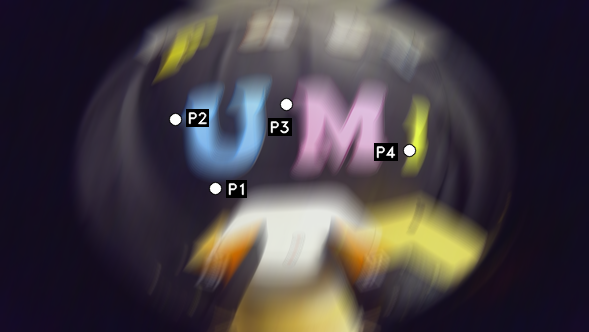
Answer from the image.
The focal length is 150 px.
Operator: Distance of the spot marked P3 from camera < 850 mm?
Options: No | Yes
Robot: Yes
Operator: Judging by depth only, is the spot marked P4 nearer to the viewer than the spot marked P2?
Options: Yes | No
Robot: No
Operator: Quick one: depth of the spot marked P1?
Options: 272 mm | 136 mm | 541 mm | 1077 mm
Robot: 541 mm
